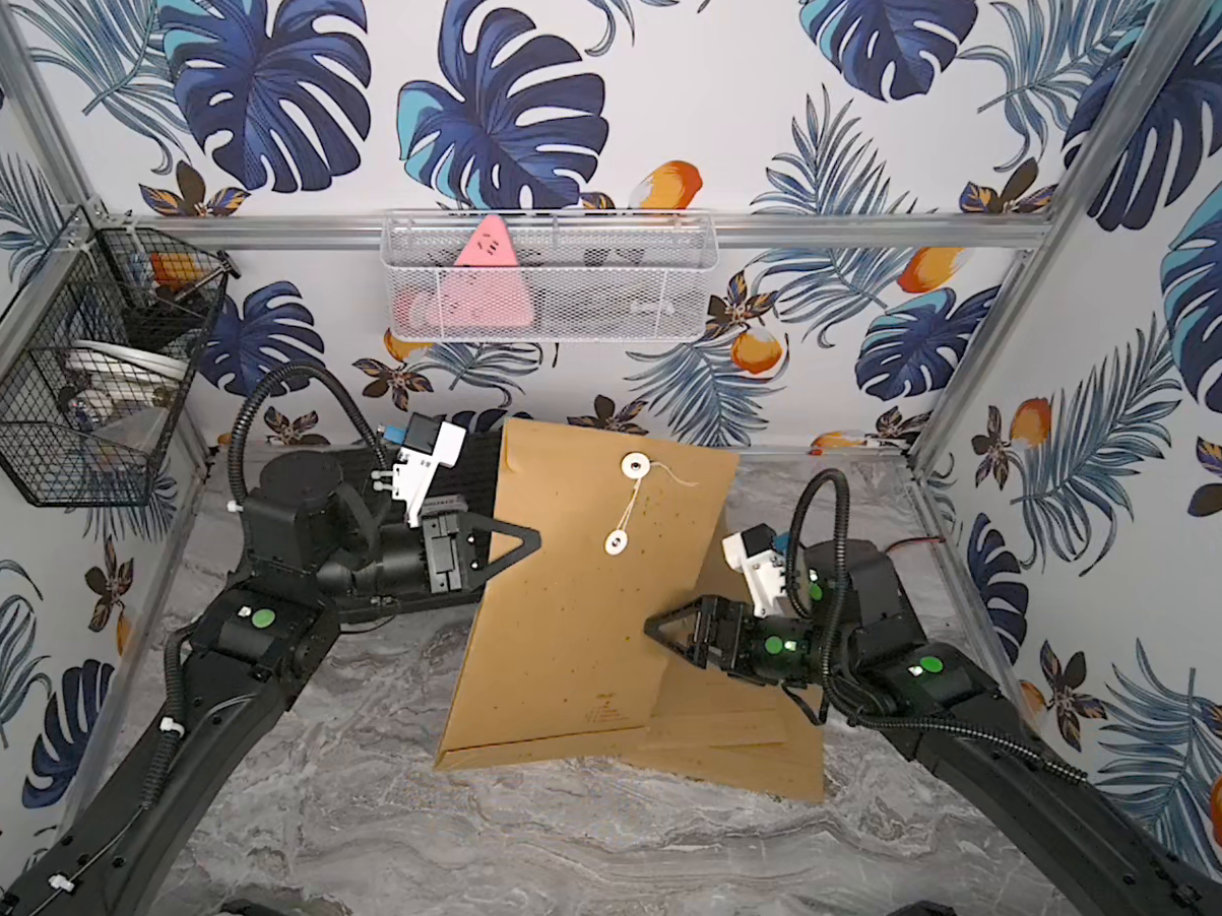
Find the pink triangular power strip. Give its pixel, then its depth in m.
(485, 287), 0.930 m
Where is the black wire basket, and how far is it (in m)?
(78, 400), 0.851 m
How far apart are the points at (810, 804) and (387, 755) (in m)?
0.503
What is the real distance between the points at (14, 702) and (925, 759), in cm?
89.3
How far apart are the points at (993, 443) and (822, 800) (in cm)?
59.1
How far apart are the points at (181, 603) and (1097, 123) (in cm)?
128.0
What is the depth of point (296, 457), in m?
0.548
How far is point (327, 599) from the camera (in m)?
0.560
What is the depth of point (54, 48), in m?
0.807
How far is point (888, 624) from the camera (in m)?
0.600
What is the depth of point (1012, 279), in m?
1.006
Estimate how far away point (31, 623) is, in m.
0.862
